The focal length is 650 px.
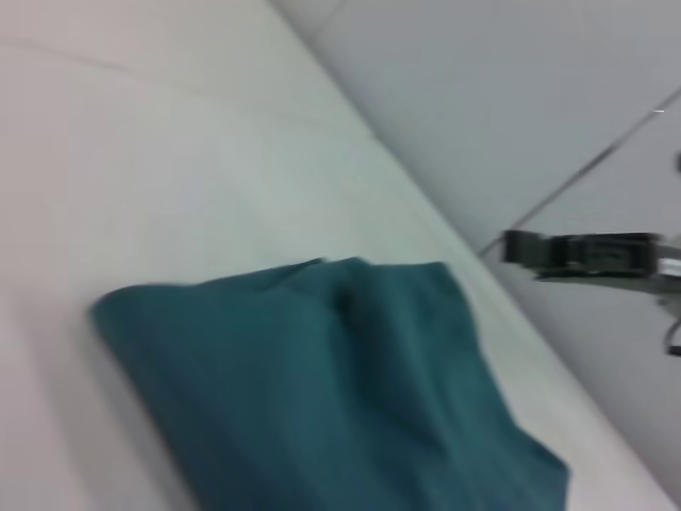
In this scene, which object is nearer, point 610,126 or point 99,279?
point 99,279

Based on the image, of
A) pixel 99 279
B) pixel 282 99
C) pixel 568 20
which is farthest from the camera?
pixel 568 20

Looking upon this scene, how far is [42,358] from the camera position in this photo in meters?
0.251

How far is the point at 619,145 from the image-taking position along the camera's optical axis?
0.772 meters

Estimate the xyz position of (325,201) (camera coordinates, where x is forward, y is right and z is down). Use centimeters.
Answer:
(57.5, -0.7, -5.2)

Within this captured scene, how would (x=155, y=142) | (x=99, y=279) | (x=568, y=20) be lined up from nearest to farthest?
(x=99, y=279)
(x=155, y=142)
(x=568, y=20)

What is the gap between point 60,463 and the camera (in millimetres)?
226

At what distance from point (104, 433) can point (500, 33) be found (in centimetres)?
73.7

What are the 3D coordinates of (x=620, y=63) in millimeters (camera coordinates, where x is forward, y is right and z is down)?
(765, 336, -230)

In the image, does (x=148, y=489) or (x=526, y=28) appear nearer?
(x=148, y=489)

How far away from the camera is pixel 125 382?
0.893 feet

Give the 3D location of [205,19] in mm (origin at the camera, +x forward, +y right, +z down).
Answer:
(674, -131, -248)

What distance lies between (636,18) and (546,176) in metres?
0.202

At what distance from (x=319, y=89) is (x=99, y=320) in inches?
23.23

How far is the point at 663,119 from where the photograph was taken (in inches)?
29.49

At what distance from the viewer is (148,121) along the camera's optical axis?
44.0cm

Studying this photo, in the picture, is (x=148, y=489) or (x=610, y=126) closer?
(x=148, y=489)

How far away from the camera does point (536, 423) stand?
58.5cm

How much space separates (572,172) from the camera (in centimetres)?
80.0

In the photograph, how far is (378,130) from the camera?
0.911m

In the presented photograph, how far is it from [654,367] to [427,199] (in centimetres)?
33.7

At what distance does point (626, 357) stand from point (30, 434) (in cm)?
73.0

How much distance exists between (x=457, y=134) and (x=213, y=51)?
0.367 meters
